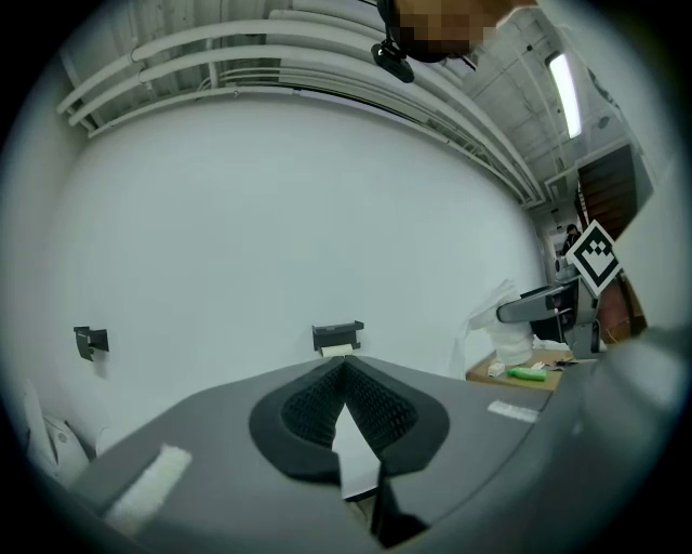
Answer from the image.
Prompt: Which is the more distant of the spot at pixel (391, 180) and the spot at pixel (216, 168)?
Response: Given the spot at pixel (391, 180) and the spot at pixel (216, 168), the farther one from the lens is the spot at pixel (391, 180).

Prompt: Can you see the holder? Return a boolean.
Response: True

Prompt: Could you estimate how far the spot at pixel (257, 341) is from the camera?
Response: From the viewpoint of this photo, the spot at pixel (257, 341) is 50.7 centimeters away.

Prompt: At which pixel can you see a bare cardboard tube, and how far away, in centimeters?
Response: The camera can't see the bare cardboard tube from here.

